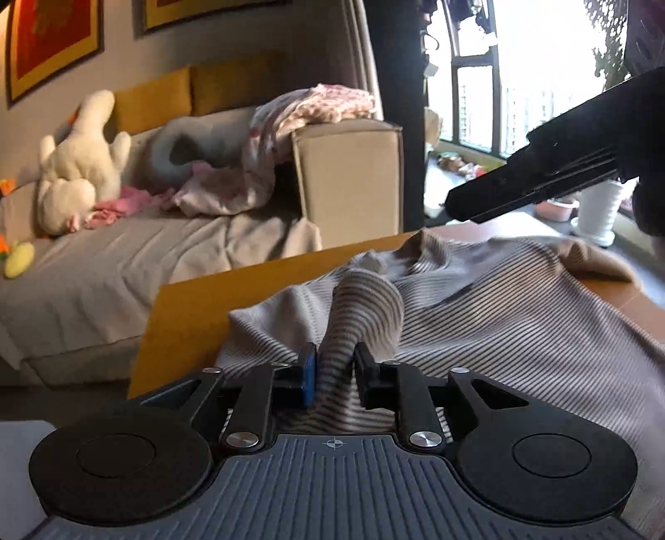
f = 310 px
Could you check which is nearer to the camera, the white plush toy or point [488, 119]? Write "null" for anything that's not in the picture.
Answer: Comparing how far the white plush toy and point [488, 119] are from the camera, the nearer is the white plush toy.
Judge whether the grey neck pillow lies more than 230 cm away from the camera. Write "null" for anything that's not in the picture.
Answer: No
